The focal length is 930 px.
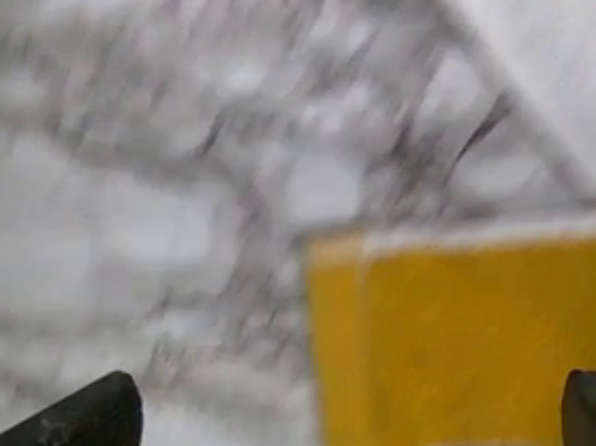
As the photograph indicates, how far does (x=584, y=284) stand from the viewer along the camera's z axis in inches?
9.32

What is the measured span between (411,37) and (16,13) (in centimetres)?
9.9

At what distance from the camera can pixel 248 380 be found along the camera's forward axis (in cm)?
25.6

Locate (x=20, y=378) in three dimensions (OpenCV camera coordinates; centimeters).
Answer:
(-7.6, 4.4, 26.5)

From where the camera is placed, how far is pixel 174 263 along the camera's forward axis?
252 mm

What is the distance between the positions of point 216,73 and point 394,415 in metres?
0.10

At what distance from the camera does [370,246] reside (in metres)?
0.24

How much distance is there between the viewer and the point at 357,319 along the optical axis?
248 mm

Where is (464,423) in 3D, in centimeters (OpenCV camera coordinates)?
(4.6, 5.5, 25.0)

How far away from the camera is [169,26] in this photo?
0.24m

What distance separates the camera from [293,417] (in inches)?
10.12

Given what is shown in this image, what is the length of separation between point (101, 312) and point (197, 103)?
0.06m

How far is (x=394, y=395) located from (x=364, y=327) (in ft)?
0.07

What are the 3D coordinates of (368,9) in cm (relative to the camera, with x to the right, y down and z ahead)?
(1.8, -5.2, 23.1)

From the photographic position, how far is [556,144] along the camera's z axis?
0.23m

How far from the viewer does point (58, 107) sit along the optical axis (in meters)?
0.25
